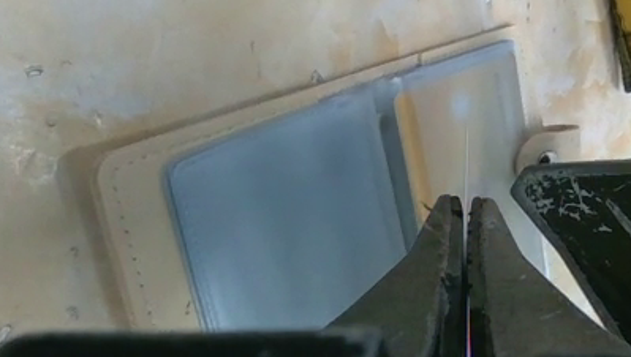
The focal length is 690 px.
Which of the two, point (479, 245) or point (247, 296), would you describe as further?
point (247, 296)

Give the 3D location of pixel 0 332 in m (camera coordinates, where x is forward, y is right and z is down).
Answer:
(0.141, -0.055, 0.027)

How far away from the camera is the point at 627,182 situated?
7.01 inches

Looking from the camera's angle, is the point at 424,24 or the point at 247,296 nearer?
the point at 247,296

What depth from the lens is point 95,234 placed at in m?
0.150

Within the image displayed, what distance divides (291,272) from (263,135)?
3.6 cm

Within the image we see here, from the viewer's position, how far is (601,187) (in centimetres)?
18.5

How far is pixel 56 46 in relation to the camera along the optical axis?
0.467ft

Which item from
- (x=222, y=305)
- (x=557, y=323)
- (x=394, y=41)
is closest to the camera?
(x=557, y=323)

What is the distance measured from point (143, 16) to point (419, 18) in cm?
8.8

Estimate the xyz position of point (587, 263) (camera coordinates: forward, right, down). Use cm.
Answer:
(19.1, 7.9, 2.5)

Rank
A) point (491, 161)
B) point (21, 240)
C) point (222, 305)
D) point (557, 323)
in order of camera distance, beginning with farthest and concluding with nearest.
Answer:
1. point (491, 161)
2. point (222, 305)
3. point (21, 240)
4. point (557, 323)

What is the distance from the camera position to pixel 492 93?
23.0 cm

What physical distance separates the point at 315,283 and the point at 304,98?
0.048 metres

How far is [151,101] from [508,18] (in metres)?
0.137

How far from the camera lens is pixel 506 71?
0.236 metres

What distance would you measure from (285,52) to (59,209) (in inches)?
2.49

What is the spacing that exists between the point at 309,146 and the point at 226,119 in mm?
24

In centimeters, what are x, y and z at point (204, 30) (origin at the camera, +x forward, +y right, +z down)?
(16.2, -2.4, -3.4)

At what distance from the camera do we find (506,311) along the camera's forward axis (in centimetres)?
8.2

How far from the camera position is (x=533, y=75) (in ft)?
0.817

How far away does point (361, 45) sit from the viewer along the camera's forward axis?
19.2 centimetres

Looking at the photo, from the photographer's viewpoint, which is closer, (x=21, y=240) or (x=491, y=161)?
(x=21, y=240)
